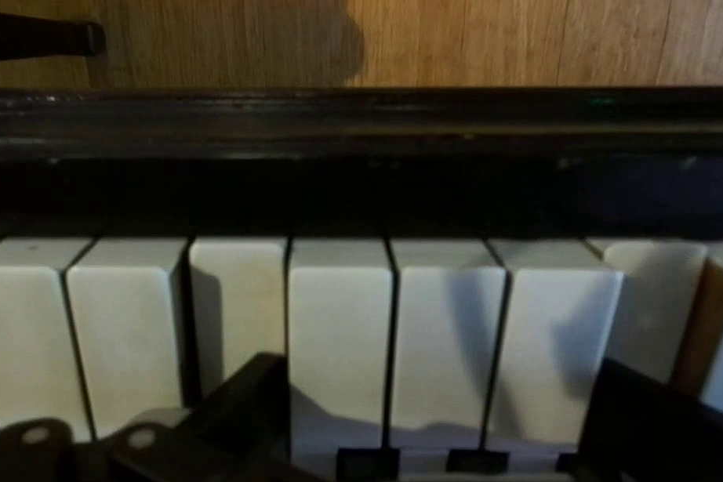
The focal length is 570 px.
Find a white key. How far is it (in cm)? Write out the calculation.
Pixel: (125, 275)
Edge pixels: (77, 337), (182, 337)
Size in the image = 182 - 77 = 105 px
Actual size ≈ 2.3 cm
Depth = focal length · actual size / size in the image = 570 · 2.3 / 105 = 12.5 cm
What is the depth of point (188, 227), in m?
0.139
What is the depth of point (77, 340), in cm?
13.1
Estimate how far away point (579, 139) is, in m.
0.131
